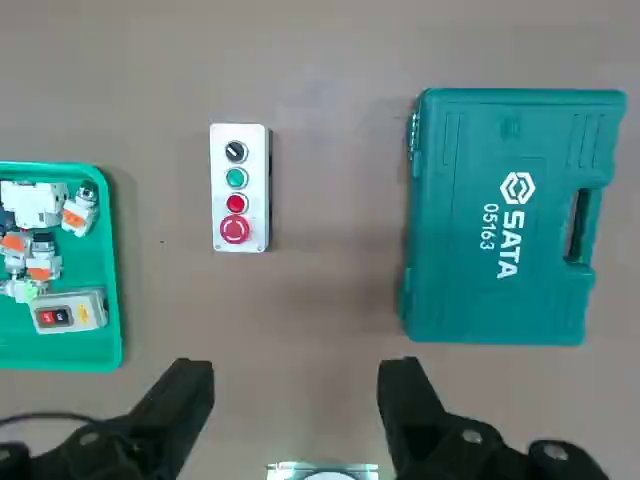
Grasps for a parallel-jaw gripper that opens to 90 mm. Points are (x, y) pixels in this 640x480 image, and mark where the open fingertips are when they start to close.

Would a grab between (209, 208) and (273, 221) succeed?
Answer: Yes

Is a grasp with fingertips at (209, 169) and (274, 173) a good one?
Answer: Yes

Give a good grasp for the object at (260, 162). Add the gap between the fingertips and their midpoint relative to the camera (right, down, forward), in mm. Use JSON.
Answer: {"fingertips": [[209, 187], [275, 189]], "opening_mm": 90, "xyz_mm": [-110, -76, 529]}

